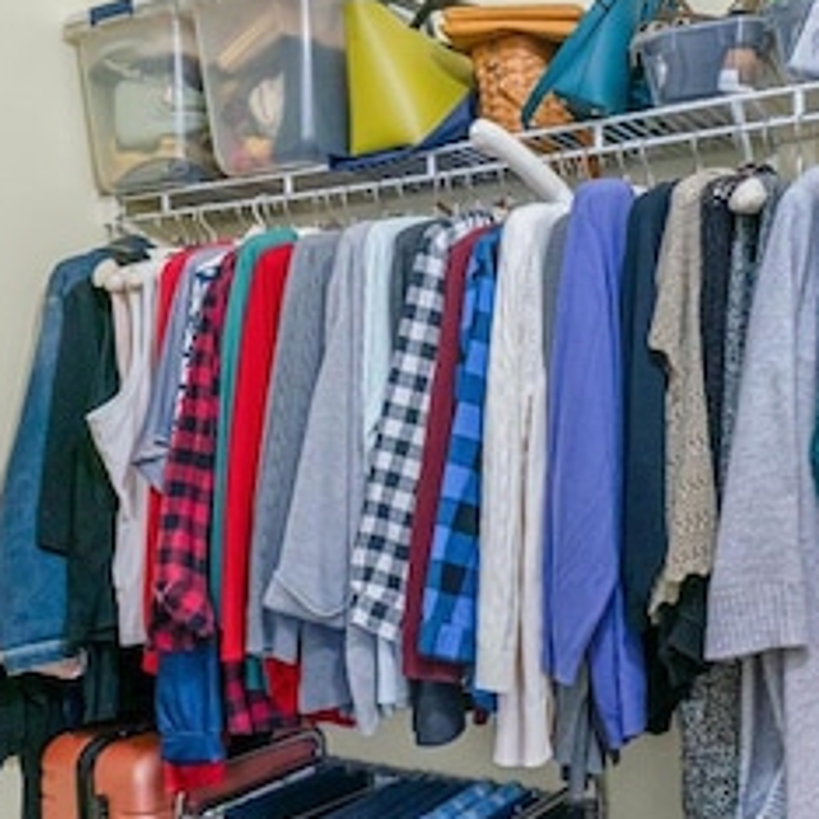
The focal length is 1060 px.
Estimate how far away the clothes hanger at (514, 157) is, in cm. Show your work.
Edges: (472, 123), (571, 200)
Actual size ~ 17.6 cm
Size in the image = sqrt((571 - 472)**2 + (200 - 123)**2) = 125 px
Depth = focal length * actual size / size in the image = 1060 * 17.6 / 125 = 149.2 cm
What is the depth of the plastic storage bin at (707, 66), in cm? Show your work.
Edges: (638, 72), (772, 42)
Actual size ~ 19.3 cm
Size in the image = sqrt((772 - 638)**2 + (72 - 42)**2) = 137 px
Depth = focal length * actual size / size in the image = 1060 * 19.3 / 137 = 149.3 cm
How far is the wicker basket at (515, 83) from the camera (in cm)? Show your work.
Edges: (479, 115), (572, 115)
Actual size ~ 14.6 cm
Size in the image = 572 - 479 = 93 px
Depth = focal length * actual size / size in the image = 1060 * 14.6 / 93 = 166.4 cm
